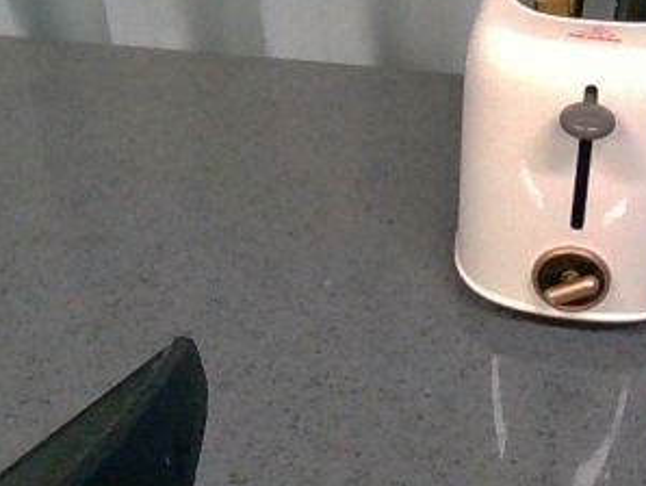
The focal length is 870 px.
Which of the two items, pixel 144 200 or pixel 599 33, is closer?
pixel 599 33

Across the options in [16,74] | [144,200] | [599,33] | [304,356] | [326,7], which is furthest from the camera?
[16,74]

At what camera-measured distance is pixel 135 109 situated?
0.719m

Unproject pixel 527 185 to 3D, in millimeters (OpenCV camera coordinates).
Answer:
(98, -27, 403)

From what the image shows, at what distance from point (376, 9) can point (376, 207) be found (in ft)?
0.783

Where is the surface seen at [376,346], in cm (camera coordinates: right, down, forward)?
(2.9, 5.4, 46.0)

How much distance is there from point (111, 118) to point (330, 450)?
0.394 m

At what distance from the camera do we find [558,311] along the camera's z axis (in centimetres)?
43.7

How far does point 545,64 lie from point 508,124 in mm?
34

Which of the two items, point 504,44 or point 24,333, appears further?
point 24,333

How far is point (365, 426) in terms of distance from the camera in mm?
415

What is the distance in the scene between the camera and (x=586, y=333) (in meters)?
0.454

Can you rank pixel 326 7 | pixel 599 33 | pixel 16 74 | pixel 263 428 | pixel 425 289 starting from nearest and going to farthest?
1. pixel 599 33
2. pixel 263 428
3. pixel 425 289
4. pixel 326 7
5. pixel 16 74

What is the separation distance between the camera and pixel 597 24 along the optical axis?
382 mm

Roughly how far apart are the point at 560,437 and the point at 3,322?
0.305 metres

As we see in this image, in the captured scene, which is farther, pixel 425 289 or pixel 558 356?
pixel 425 289

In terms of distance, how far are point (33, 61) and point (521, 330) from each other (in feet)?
1.797

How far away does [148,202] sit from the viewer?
1.954 feet

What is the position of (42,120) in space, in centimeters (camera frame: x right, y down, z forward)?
(-21.6, -9.7, 71.4)

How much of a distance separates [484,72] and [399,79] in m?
0.356

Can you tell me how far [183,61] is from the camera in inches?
31.33

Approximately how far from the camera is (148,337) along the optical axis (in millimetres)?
484

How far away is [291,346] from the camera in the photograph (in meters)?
0.466
